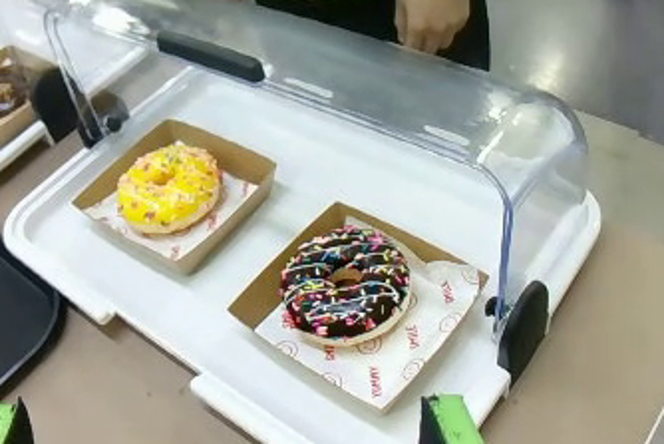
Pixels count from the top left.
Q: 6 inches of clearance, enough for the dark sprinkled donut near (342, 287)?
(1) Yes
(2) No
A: 1
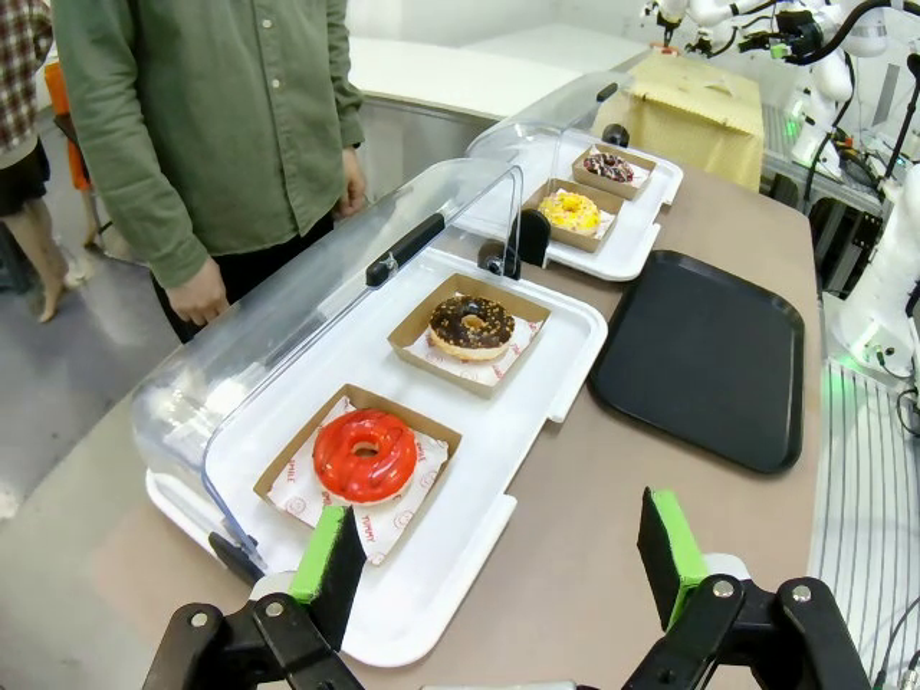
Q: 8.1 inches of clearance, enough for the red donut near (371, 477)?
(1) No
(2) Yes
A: 2
